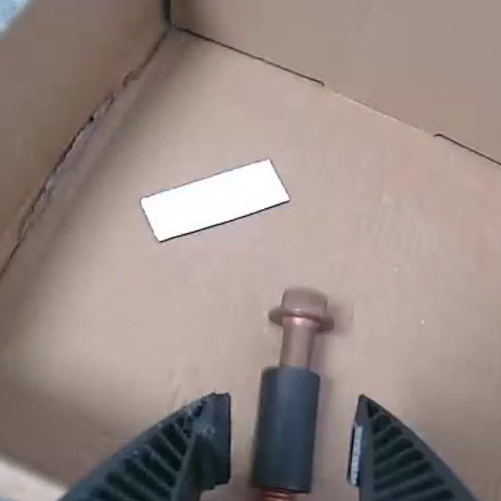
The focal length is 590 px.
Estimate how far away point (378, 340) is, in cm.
20.4
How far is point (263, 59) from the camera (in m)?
0.24
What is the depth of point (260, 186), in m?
0.21
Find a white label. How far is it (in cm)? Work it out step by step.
Location: (215, 199)
Endpoints: (148, 221), (280, 180)
Size in the image = √((280 - 148)² + (221 - 180)²) = 138 px
Actual size ≈ 5.1 cm
Depth = focal length × actual size / size in the image = 590 × 5.1 / 138 = 21.8 cm
